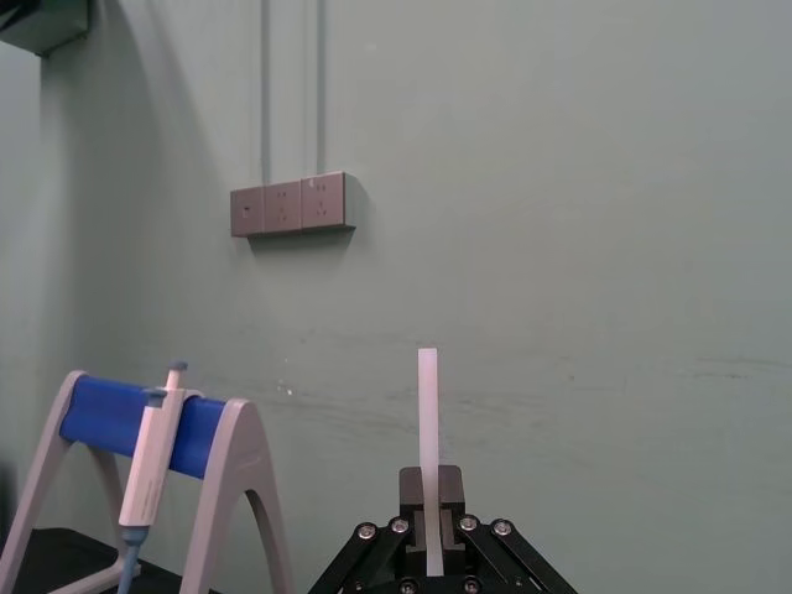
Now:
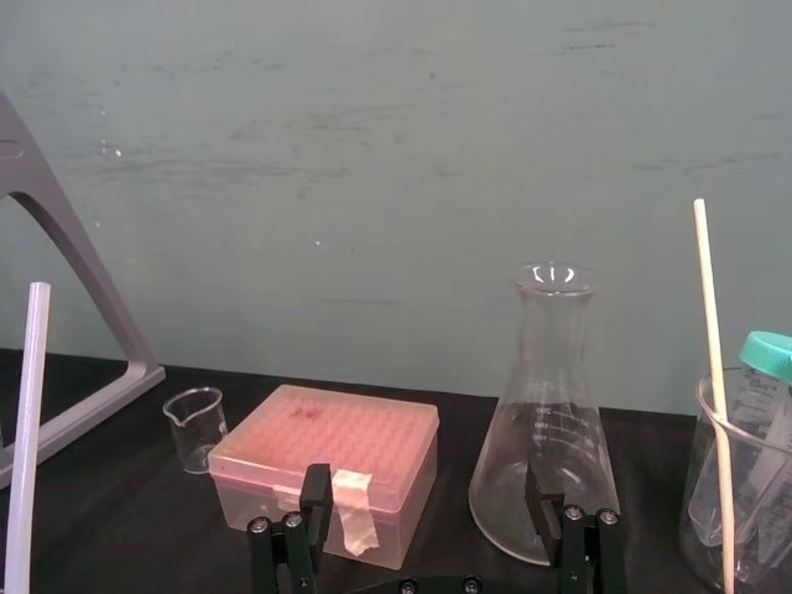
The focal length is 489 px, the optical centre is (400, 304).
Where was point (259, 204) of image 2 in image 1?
[399, 457]
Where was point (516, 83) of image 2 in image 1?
[651, 394]
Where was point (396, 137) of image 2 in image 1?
[534, 422]
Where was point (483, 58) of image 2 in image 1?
[619, 370]
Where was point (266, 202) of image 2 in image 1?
[407, 456]
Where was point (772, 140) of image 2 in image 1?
out of view
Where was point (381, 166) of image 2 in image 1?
[517, 445]
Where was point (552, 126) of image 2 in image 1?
[688, 438]
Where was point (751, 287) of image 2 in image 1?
out of view
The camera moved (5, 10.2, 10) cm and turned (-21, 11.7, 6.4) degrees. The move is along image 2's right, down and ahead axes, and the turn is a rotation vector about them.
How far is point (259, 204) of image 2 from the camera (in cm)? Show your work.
Match in image 1: (399, 457)
Lens distortion: small
With the camera's turn undone = (399, 457) rotated by (21, -11.7, -6.4) degrees = (306, 279)
Parallax in y = 279 - 204 = 75 px
Pixels from centre = 279 - 304 = -25 px
Depth = (focal length · move down - pixels from centre · move ahead) / parallax = (489 · 10.2 - (-25) · 10) / 75 = (4987.8 - (-250)) / 75 = 5237.8 / 75 = 69.8 cm
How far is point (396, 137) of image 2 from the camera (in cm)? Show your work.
Match in image 1: (534, 422)
Lens distortion: small
With the camera's turn undone = (534, 422) rotated by (21, -11.7, -6.4) degrees = (431, 230)
Parallax in y = 230 - 137 = 93 px
Pixels from centre = 230 - 304 = -74 px
Depth = (focal length · move down - pixels from centre · move ahead) / parallax = (489 · 10.2 - (-74) · 10) / 93 = (4987.8 - (-740)) / 93 = 5727.8 / 93 = 61.6 cm
